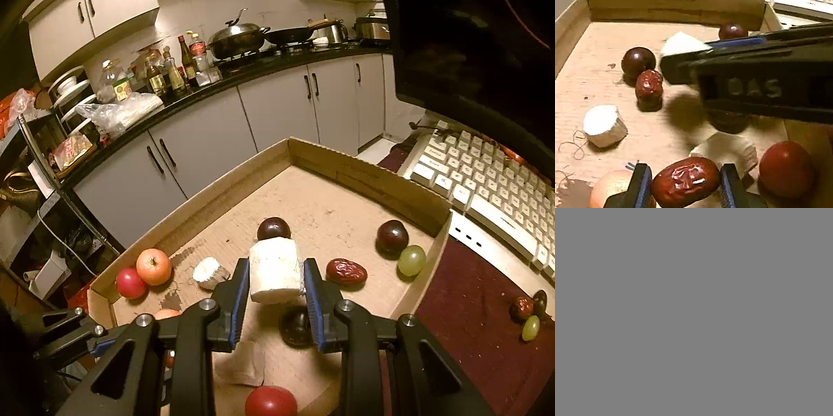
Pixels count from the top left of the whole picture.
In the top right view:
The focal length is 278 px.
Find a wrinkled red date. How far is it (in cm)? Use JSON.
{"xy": [685, 188], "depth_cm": 11.0}
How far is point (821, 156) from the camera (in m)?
0.145
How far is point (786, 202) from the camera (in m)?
0.149
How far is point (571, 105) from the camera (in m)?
0.201
